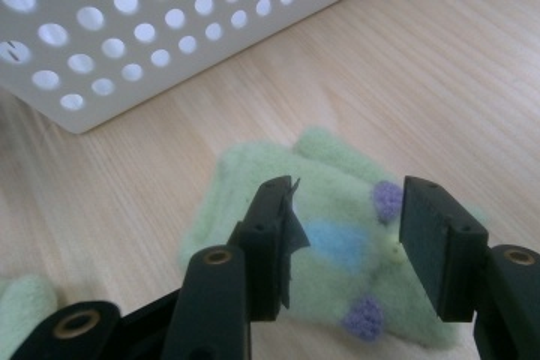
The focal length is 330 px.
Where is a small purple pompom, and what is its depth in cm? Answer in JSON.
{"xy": [387, 191], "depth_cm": 13.0}
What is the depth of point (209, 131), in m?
0.169
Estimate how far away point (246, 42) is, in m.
0.184
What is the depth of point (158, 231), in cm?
14.8
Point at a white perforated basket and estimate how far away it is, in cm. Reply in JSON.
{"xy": [96, 54], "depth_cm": 13.9}
